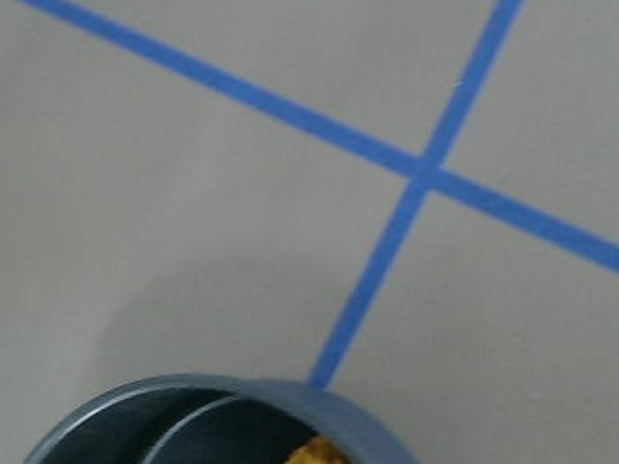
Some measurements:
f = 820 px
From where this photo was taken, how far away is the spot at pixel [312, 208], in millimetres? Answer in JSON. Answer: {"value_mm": 367}
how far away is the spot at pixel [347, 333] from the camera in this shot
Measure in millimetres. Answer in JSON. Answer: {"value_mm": 357}
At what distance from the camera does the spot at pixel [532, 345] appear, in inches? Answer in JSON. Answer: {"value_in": 13.2}
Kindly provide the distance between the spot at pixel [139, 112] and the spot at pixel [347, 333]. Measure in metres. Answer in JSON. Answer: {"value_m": 0.148}
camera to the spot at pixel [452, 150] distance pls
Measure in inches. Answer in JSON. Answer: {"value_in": 13.9}
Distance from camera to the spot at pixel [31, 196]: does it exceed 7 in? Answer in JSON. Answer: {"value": true}
